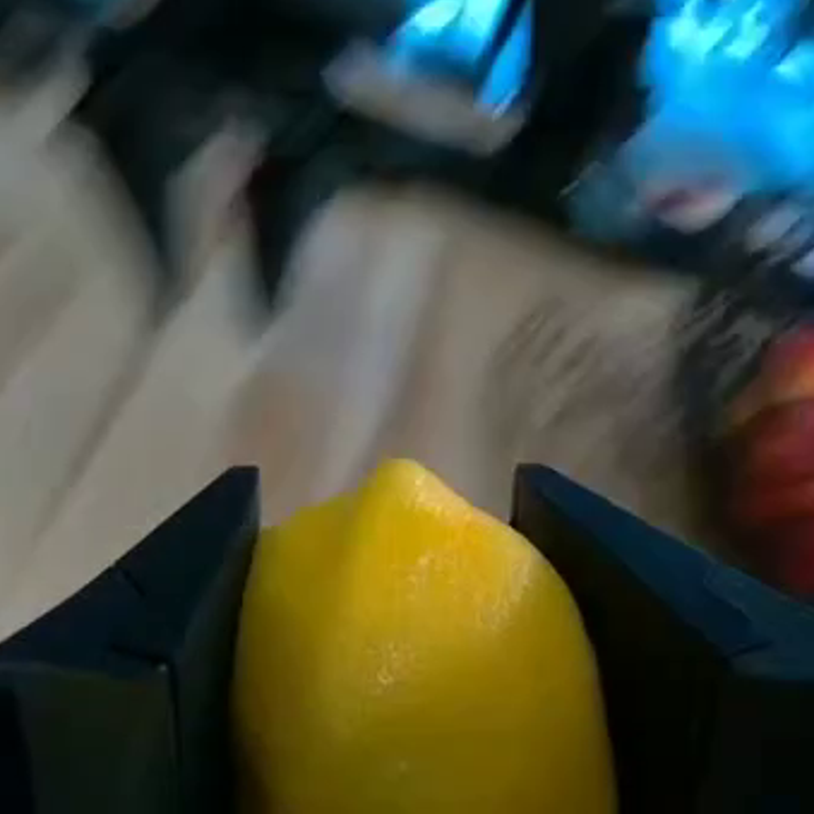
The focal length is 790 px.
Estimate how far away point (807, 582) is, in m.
0.321
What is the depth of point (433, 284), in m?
0.458
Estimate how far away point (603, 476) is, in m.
0.362
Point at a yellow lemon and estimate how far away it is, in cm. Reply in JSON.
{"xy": [416, 683], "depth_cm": 6.9}
